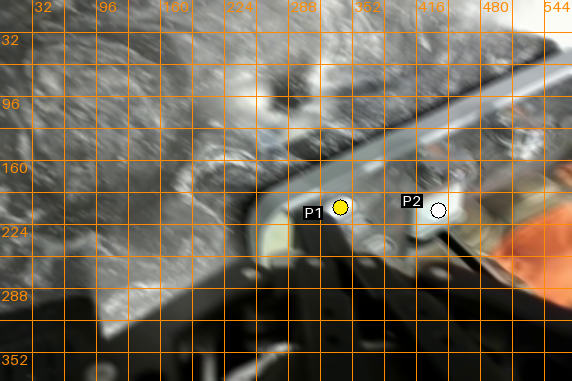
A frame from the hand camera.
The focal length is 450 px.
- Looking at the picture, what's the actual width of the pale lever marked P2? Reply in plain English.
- About 1.2 inches, judging by the image.
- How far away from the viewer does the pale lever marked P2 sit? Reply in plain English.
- Maybe 8.7 inches.
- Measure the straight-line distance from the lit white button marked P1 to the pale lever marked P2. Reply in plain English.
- Somewhere around 2.0 inches.
